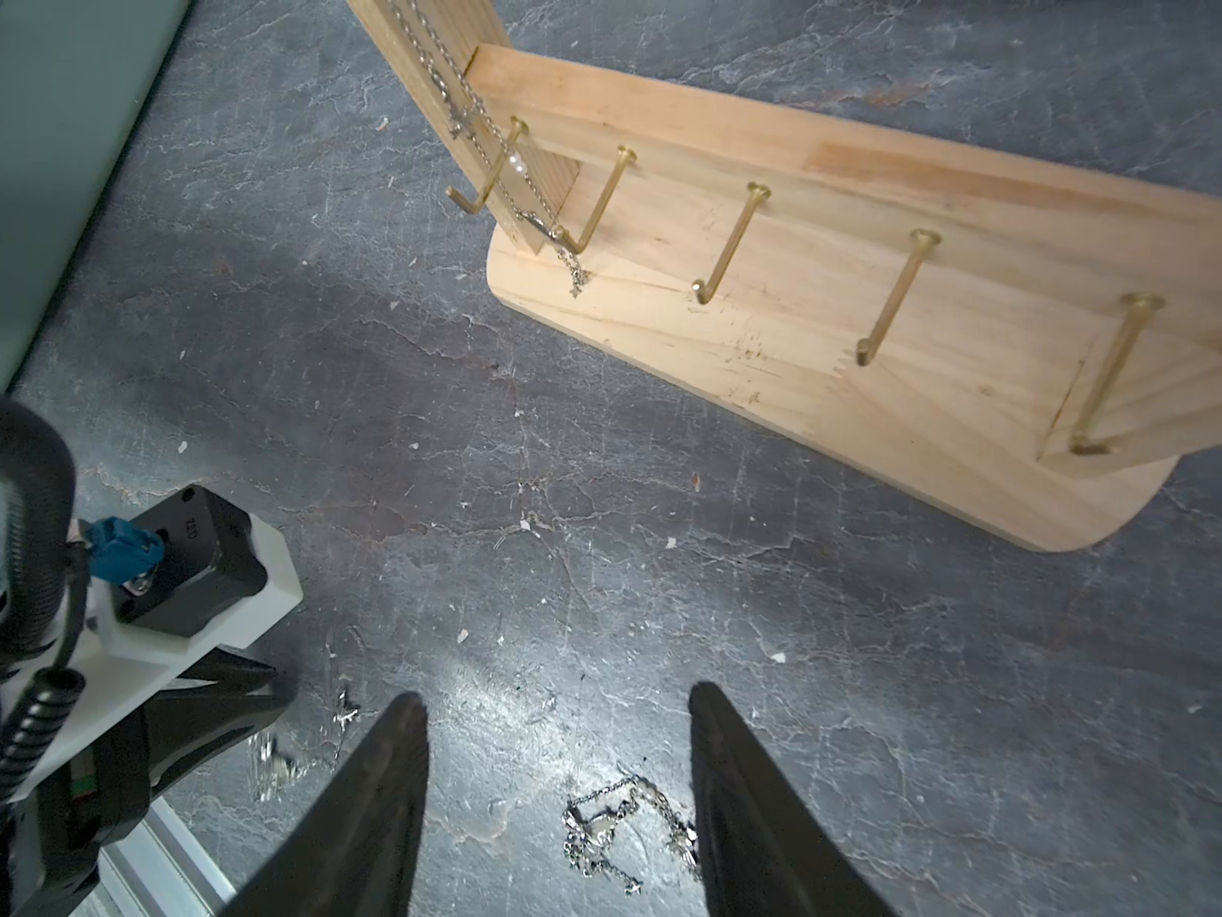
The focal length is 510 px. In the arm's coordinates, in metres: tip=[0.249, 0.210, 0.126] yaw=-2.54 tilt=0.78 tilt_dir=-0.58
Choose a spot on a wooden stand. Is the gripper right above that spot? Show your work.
Wooden stand: at (1127, 262)
Going straight down, the gripper lands at: (660, 656)
Offset right in the picture ≈ 0.110 m
Offset up in the picture ≈ 0.084 m
Picture right, in the arm's axes = (cos(yaw), sin(yaw)) = (cos(-2.54), sin(-2.54)) = (-0.824, -0.566)
Picture up, in the arm's axes = (-sin(yaw), cos(yaw)) = (0.566, -0.824)
Move = offset right · picture right + offset up · picture up = 0.110 · (-0.824, -0.566) + 0.084 · (0.566, -0.824) = (-0.043, -0.131) m
Goal = tip + move = (0.249, 0.210) + (-0.043, -0.131) = (0.206, 0.079) m
Length of the move = √((-0.043)² + (-0.131)²) = 0.138 m
Lined up (within 0.02 m)? 0.138 ≥ 0.02, so no
